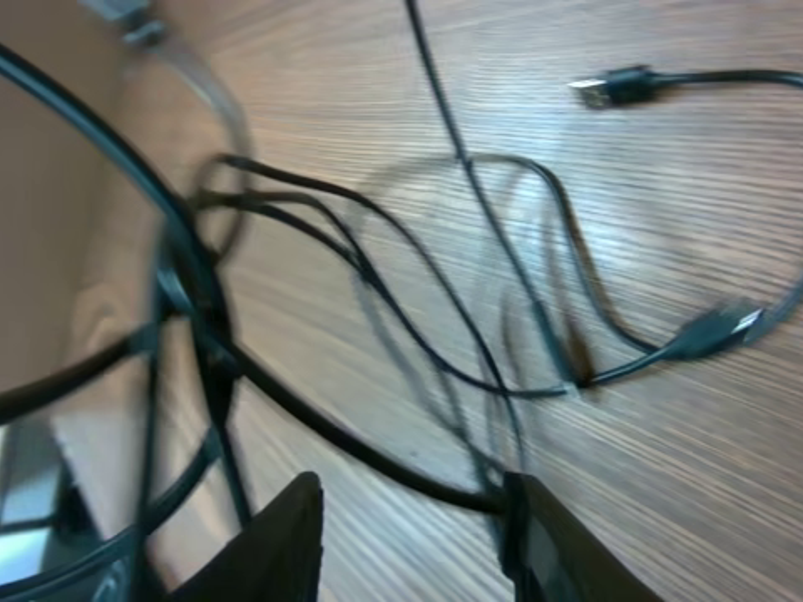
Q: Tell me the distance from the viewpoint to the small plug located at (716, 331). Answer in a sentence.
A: The camera is separated from the small plug located at (716, 331) by 0.182 m.
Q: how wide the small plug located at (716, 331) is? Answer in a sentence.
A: From the image, the width of the small plug located at (716, 331) is estimated at 0.014 m.
